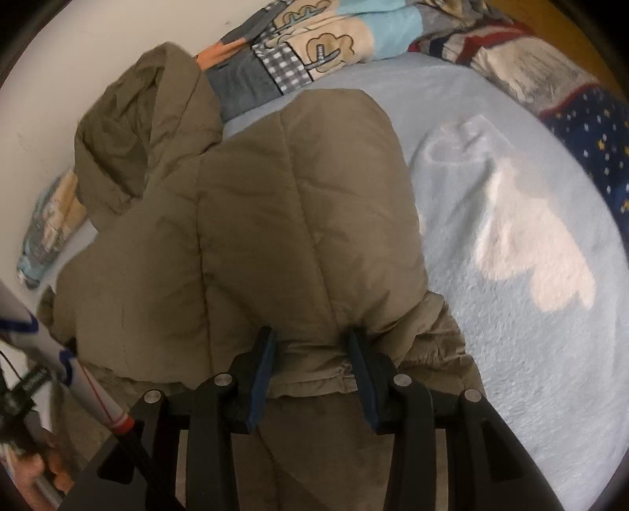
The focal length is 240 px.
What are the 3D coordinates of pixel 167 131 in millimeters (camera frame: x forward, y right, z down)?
(212, -169, -165)

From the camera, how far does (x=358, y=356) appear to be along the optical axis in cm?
9.2

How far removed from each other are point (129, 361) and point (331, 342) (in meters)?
0.123

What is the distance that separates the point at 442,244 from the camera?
14.4 centimetres

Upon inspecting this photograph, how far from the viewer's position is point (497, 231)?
5.15 inches

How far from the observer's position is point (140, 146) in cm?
28.2

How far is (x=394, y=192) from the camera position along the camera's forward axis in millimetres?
121

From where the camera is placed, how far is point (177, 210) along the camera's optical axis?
0.142 meters

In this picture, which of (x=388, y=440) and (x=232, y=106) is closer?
(x=388, y=440)

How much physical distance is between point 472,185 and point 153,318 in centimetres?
24.2

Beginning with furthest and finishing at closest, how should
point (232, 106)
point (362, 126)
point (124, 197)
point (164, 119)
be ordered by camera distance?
point (232, 106), point (124, 197), point (164, 119), point (362, 126)

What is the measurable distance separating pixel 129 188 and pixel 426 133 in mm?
388

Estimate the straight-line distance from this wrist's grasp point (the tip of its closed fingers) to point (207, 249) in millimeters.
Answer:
78

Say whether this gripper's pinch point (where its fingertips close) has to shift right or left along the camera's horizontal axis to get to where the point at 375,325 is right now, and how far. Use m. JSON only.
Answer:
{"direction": "right", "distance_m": 0.028}

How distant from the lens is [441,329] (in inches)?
4.16

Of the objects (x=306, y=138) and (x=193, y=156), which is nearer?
(x=306, y=138)

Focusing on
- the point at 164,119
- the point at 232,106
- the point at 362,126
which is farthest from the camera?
the point at 232,106

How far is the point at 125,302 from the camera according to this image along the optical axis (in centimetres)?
12.0

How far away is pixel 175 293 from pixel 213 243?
0.036 m

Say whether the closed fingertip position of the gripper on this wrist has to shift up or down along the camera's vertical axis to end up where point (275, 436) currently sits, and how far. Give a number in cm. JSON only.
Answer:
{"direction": "down", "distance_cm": 4.1}

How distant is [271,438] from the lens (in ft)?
0.306

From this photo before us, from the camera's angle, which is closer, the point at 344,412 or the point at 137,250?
the point at 344,412

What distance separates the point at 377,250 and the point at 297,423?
88mm

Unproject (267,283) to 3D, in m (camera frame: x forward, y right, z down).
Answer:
(0.115, -0.020, 0.006)

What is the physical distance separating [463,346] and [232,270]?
0.127 m

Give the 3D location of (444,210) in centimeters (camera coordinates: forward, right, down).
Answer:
(15.3, 9.8, -4.5)

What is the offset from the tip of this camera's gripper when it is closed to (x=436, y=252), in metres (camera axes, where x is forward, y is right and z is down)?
(0.014, 0.082, -0.049)
